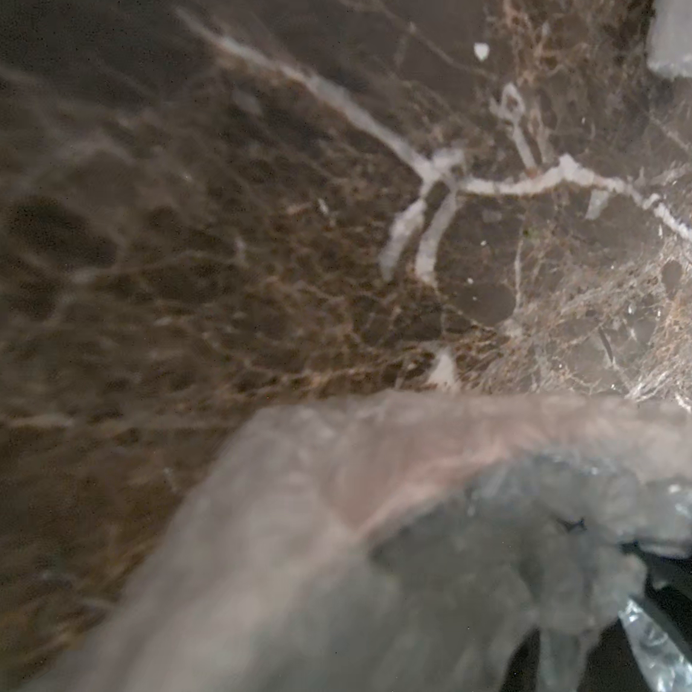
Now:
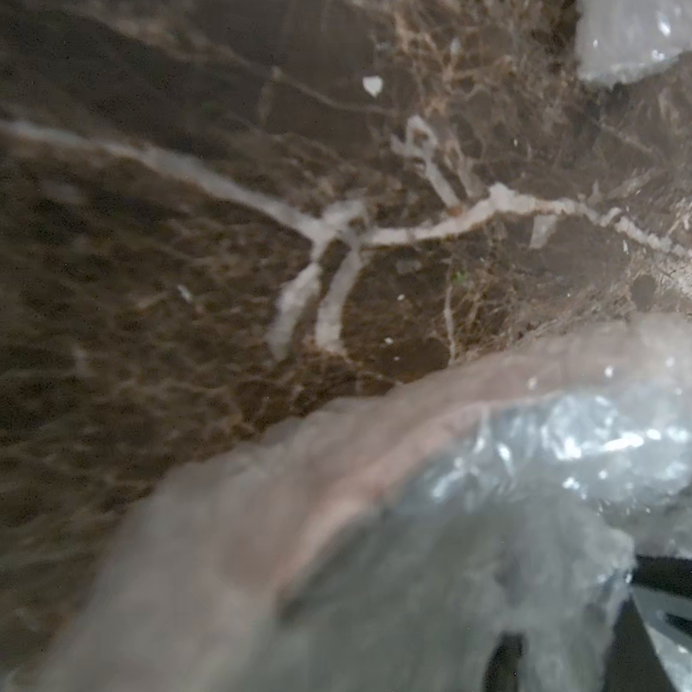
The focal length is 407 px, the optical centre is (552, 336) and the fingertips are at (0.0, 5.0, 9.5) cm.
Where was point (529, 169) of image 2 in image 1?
[591, 146]
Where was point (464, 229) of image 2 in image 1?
[537, 191]
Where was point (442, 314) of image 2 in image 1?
[513, 265]
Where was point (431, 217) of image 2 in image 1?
[513, 175]
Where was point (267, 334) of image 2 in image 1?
[379, 255]
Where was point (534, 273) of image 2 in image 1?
[587, 241]
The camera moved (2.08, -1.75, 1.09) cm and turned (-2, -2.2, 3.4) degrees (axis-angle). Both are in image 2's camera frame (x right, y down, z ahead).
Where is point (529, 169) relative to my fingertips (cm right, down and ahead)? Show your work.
In image 1: (591, 146)
Lens distortion: small
Without the rotation = (591, 146) rotated by (2, 2.2, -3.4) degrees = (596, 125)
Shift in x = 596 - 529 = 67 px
Pixels from centre = 596 - 552 = 44 px
Depth = (focal length · move right - pixels from centre · move ahead) / shift = (407 · 2.08 - 44 · 1.09) / 67 = (846.56 - 47.96) / 67 = 798.6 / 67 = 11.9 cm
Right of the camera ≈ -0.7 cm
Down from the camera ≈ -4.6 cm
From the fingertips = (right, down, depth) - fingertips = (-0.7, -4.6, 11.9) - (0.0, 5.0, 9.5) = (-0.7, -9.6, 2.4) cm
Between the fingers? no
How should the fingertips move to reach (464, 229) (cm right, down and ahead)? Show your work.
In image 1: (537, 191)
Lens distortion: small
Without the rotation = (537, 191) rotated by (2, 2.2, -3.4) degrees = (543, 176)
Shift in x = 543 - 464 = 79 px
Pixels from centre = 543 - 552 = -9 px
Depth = (focal length · move right - pixels from centre · move ahead) / shift = (407 · 2.08 - (-9) · 1.09) / 79 = (846.56 - (-9.81)) / 79 = 856.37 / 79 = 10.8 cm
Right of the camera = (x - centre x) · depth / focal length = (464 - 552) · 10.8 / 407 = -2.3 cm
Down from the camera = (y - centre y) · depth / focal length = (229 - 336) · 10.8 / 407 = -2.8 cm
From the fingertips = (right, down, depth) - fingertips = (-2.3, -2.8, 10.8) - (0.0, 5.0, 9.5) = (-2.3, -7.8, 1.3) cm
Between the fingers? no
